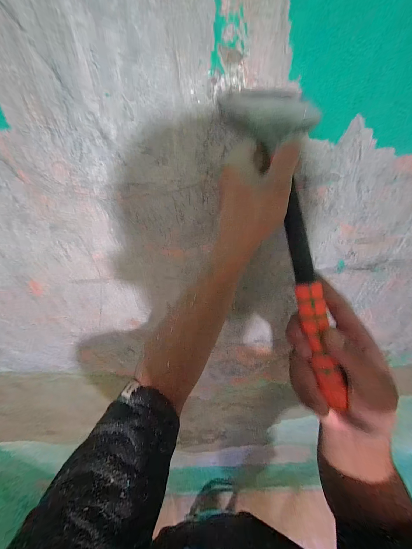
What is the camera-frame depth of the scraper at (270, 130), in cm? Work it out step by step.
Edge pixels: (229, 91), (345, 412)
Physical span across the line of sight: about 34.1 cm
Apparent span = sqrt((345 - 229)^2 + (412 - 91)^2) = 341 px
Focal length: about 200 px
Depth = focal length * physical span / apparent span = 200 * 34.1 / 341 = 20.0 cm
